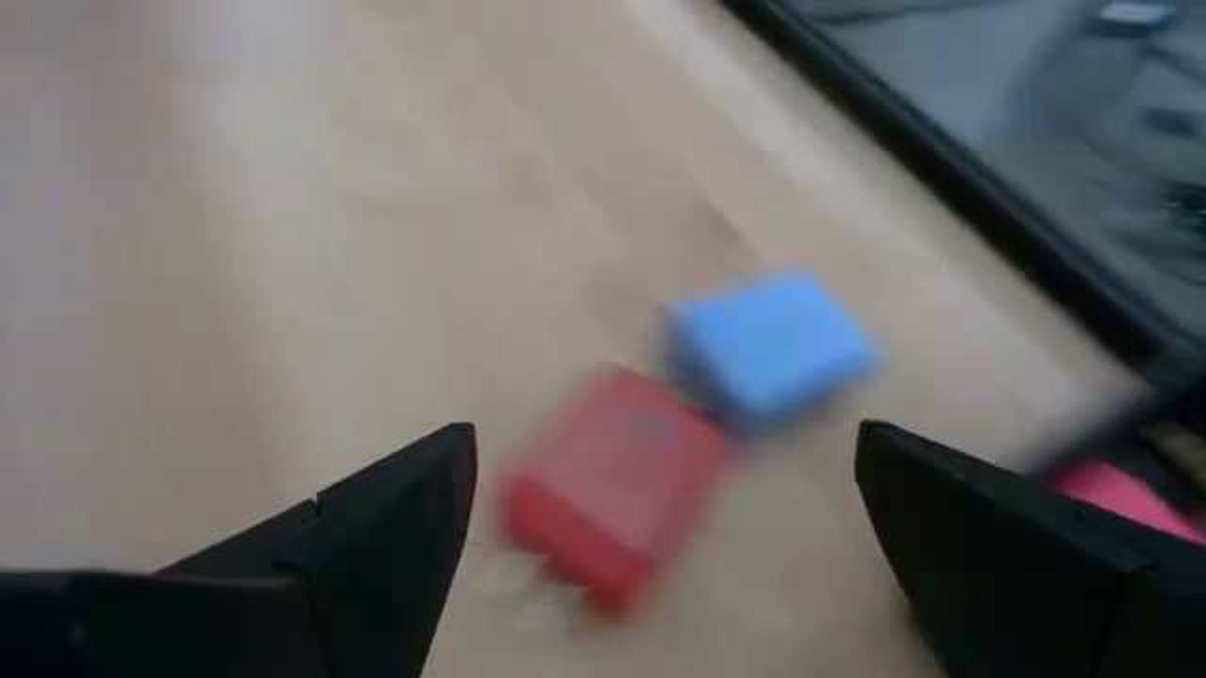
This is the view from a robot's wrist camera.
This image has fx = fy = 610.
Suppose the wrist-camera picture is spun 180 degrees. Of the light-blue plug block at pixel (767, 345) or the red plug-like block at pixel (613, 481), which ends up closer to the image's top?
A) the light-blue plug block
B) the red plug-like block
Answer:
B)
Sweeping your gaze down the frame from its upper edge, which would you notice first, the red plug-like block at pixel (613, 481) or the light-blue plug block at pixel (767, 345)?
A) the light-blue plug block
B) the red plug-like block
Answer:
A)
